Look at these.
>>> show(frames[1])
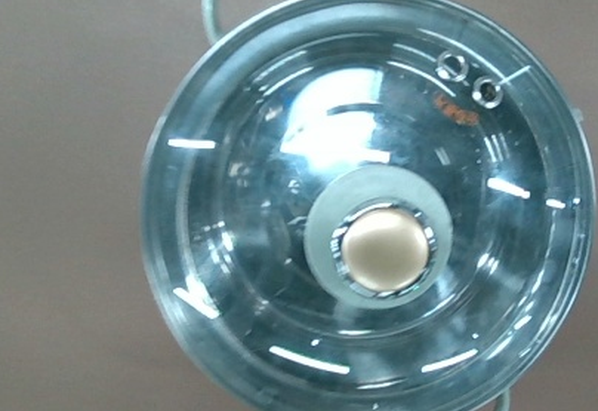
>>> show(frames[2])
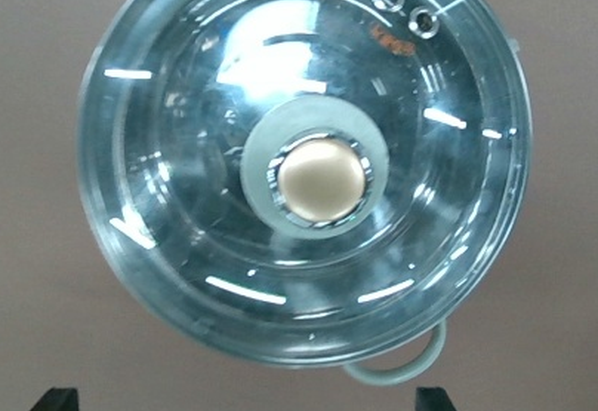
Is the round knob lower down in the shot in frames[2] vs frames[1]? no
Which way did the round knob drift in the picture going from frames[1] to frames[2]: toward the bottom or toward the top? toward the top
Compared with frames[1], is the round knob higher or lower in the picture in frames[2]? higher
